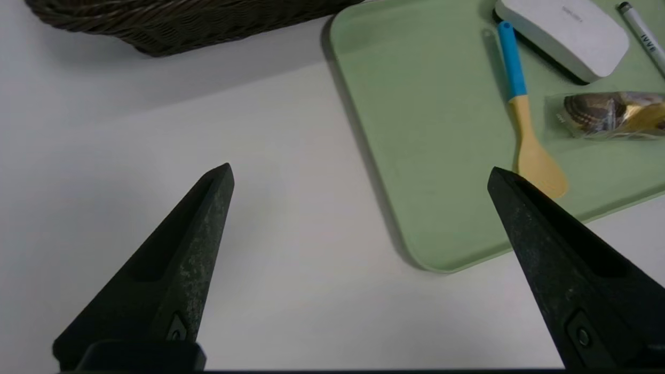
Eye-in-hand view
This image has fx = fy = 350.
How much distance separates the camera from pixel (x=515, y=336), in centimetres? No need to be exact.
29 cm.

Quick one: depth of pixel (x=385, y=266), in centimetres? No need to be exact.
30 cm.

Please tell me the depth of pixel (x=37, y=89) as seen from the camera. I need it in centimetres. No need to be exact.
31 cm.

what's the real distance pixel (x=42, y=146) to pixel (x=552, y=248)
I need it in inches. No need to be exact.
15 in.

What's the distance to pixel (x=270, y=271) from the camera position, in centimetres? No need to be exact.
29 cm.

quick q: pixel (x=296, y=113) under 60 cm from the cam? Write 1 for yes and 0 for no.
1

